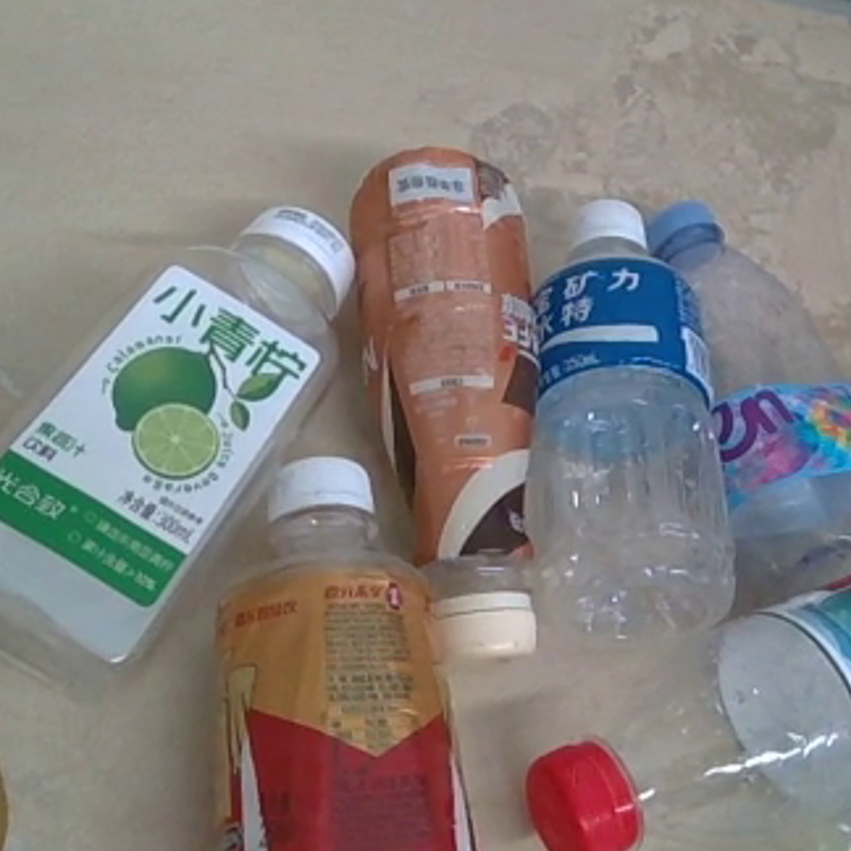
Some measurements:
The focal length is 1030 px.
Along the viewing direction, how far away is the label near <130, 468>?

0.265 m.

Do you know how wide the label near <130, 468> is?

0.054 m.

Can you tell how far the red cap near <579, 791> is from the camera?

0.275 m.

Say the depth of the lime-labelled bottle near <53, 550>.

0.246 m.

